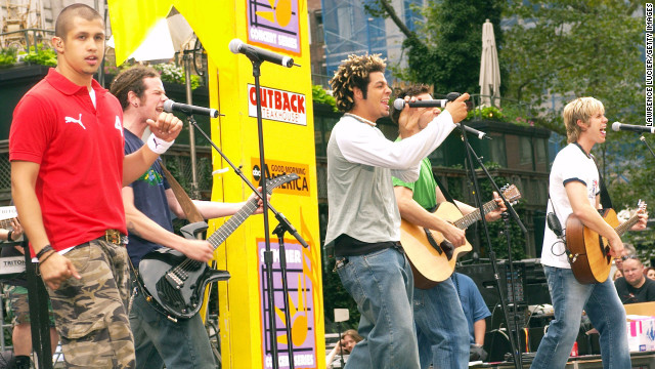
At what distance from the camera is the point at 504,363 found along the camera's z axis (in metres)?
14.8

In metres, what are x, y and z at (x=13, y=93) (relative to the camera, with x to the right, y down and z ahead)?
(-4.89, -1.41, 26.60)

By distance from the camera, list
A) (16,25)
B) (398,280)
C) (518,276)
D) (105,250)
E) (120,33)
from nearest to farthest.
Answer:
(105,250), (398,280), (120,33), (518,276), (16,25)

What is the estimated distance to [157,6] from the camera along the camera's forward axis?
11.3 metres

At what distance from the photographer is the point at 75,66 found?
731 centimetres

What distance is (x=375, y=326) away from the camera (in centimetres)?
928

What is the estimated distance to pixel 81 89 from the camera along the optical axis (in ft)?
24.1

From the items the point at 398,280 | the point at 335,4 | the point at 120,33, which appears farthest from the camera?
the point at 335,4

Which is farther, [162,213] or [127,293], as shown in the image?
[162,213]

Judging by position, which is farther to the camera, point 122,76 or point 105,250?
point 122,76

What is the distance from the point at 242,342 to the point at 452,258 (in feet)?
6.78

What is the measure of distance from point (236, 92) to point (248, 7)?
586mm

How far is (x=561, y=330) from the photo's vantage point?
11946mm

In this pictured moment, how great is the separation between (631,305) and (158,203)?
9486 mm

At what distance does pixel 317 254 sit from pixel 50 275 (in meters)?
5.14

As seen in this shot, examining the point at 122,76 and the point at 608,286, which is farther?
the point at 608,286

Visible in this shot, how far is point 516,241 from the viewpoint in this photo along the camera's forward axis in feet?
139

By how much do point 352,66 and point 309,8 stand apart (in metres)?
61.5

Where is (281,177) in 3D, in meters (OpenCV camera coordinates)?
(-0.28, -0.04, 10.54)

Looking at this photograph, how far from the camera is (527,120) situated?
147 feet

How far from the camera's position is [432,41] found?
53.0 m

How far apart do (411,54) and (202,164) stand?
2355 centimetres

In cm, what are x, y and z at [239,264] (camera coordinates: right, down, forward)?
(-55, 50, 1072)
